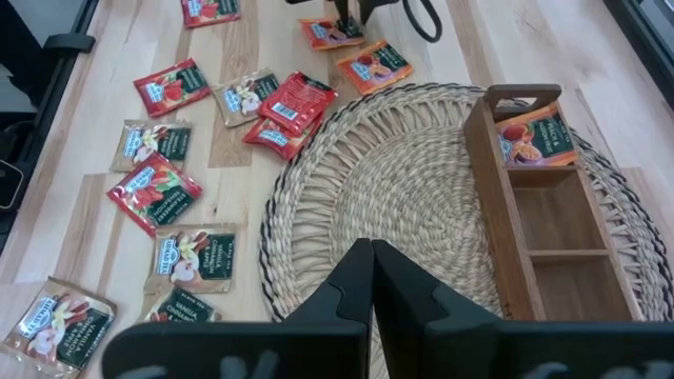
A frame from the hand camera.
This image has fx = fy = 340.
Vertical direction only, in the image: which way is the wooden tray at pixel <560, 279> from the red sachet at pixel <293, 105>, up or down?
Options: up | down
down
Which way along the image's horizontal axis does the wooden tray at pixel <560, 279> need to go to meet the orange peach tea sachet at pixel <377, 66>? Reply with left or right.
Options: left | right
left
Which vertical direction in the frame gets the orange peach tea sachet at pixel <377, 66> over to the wooden tray at pixel <560, 279>?
Options: down | up
down
